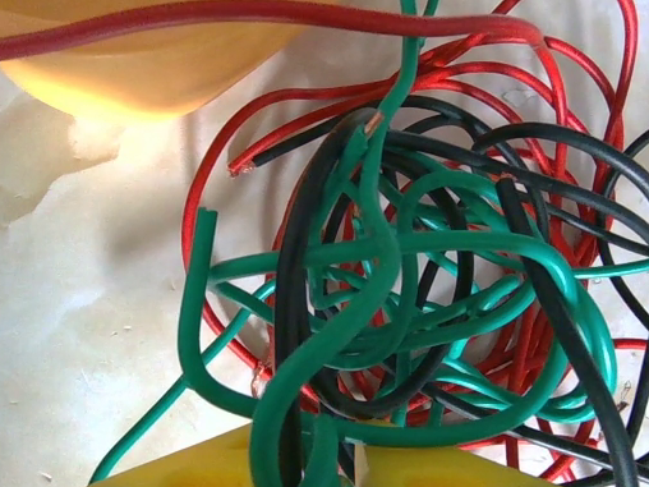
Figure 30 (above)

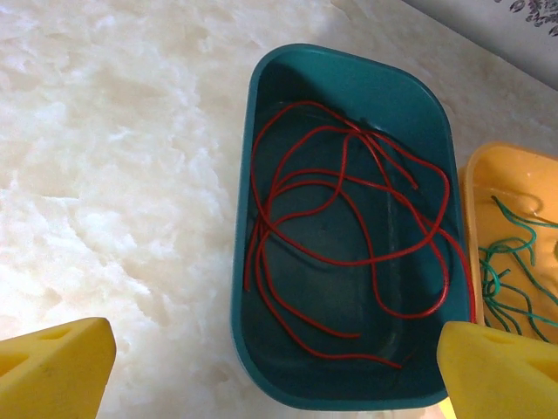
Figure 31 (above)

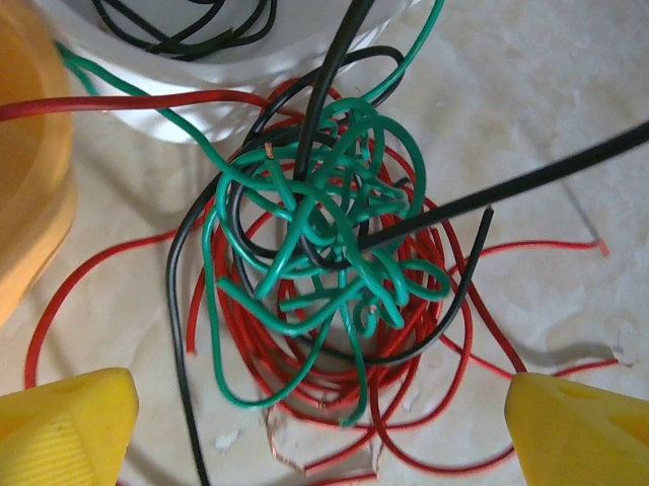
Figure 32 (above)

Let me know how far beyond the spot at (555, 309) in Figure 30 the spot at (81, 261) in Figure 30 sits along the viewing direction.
Depth difference is 5.5 cm.

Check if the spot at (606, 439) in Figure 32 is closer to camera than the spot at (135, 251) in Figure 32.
yes

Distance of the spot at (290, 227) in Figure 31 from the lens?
About 27.7 cm.

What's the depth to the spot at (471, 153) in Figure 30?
Close to 11.6 cm.

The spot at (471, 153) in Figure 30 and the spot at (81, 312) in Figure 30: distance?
Roughly 10.8 cm in a straight line.

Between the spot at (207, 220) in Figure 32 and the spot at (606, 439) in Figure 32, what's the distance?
They're about 13.3 cm apart.

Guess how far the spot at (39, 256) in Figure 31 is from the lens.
It's about 22.3 cm away.

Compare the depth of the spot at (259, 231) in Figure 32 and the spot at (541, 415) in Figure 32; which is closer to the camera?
the spot at (541, 415) in Figure 32

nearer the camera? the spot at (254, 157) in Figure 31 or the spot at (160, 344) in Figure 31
Closer: the spot at (160, 344) in Figure 31

